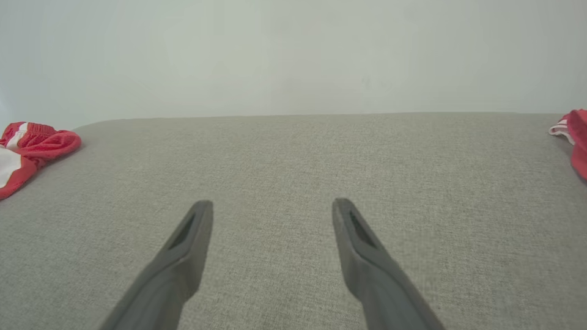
pixel (426, 110) observed depth ... 22 inches
pixel (25, 88) observed depth ... 33 inches
pixel (223, 215) observed depth ... 10 inches
pixel (381, 148) observed depth ... 12 inches
pixel (277, 316) observed depth ... 7 inches
